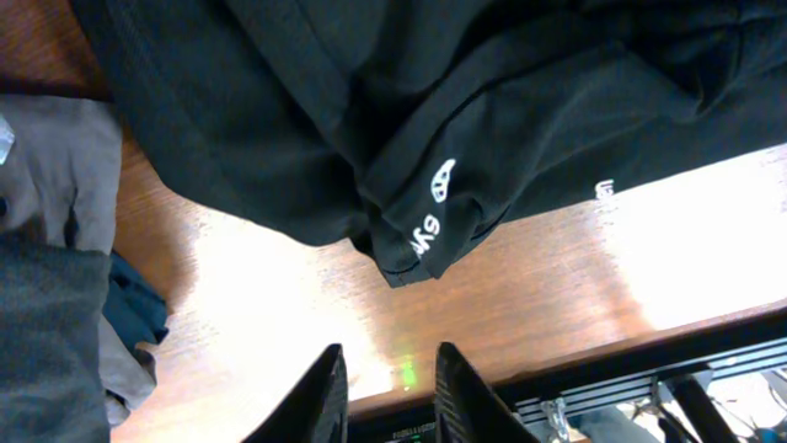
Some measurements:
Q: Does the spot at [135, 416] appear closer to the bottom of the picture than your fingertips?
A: Yes.
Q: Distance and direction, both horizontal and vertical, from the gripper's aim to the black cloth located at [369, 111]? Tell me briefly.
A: Translate 0.9 cm to the left and 4.3 cm up.
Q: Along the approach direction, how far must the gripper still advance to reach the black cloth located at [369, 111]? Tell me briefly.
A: 8.6 cm or so.
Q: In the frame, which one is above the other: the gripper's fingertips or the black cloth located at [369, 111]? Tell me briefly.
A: In the frame, the black cloth located at [369, 111] is above the gripper's fingertips.
